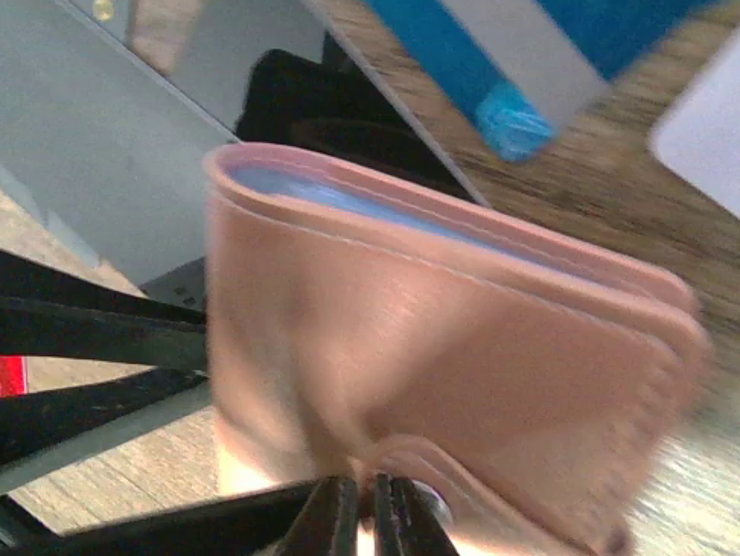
The distance from the camera to the point at [130, 61] is 11.7 centimeters.
The point at [389, 55] appears at a camera distance of 9.0 centimeters.
The distance of the point at [130, 61] from the point at [276, 520] is about 9.1 centimeters.
The straight-line distance between the point at [358, 247] and the point at [618, 320] is 3.6 centimeters.
From the viewpoint of this photo, the point at [276, 520] is 8.9 centimeters away.
The distance between the lens and the point at [407, 246] is 8.2 centimeters.
